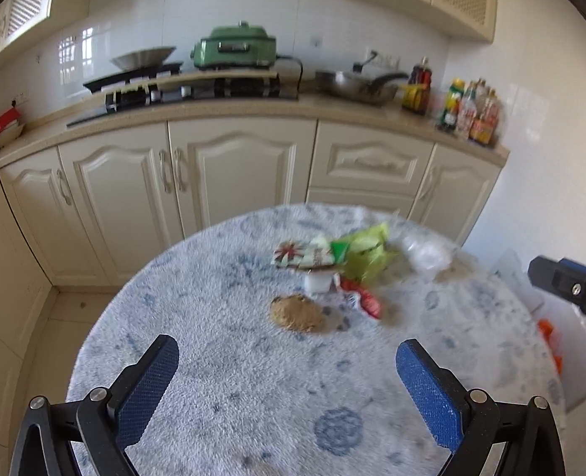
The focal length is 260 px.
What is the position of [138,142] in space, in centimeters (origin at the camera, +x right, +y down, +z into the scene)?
(-43.8, -28.9, 63.2)

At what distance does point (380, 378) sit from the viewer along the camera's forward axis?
8.53 inches

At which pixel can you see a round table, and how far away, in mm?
(243, 411), 182 mm

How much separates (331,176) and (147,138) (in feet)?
1.877

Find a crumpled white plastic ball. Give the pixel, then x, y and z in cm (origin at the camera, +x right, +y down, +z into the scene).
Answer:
(425,254), at (17.1, 1.8, 30.9)

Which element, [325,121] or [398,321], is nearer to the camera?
[398,321]

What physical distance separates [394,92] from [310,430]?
107.7 cm

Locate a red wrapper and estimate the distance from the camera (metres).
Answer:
[364,301], 0.271 metres

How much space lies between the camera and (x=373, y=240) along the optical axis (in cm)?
32.2

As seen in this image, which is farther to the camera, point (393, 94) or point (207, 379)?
point (393, 94)

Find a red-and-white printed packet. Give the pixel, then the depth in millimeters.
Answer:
[304, 254], 289 millimeters

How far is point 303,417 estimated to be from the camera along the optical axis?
18.3cm

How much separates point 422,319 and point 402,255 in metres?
0.110

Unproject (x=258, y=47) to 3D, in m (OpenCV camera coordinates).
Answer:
(-0.096, -0.568, 0.624)

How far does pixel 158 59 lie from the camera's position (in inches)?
26.92

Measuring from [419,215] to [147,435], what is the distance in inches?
43.17

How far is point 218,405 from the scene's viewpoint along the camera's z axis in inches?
7.18

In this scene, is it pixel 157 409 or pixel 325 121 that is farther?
pixel 325 121

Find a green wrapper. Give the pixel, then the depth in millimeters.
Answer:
(364,252), 313 millimeters

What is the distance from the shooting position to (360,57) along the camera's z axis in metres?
1.032

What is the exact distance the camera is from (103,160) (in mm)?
631

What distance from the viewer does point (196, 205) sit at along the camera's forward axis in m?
0.813
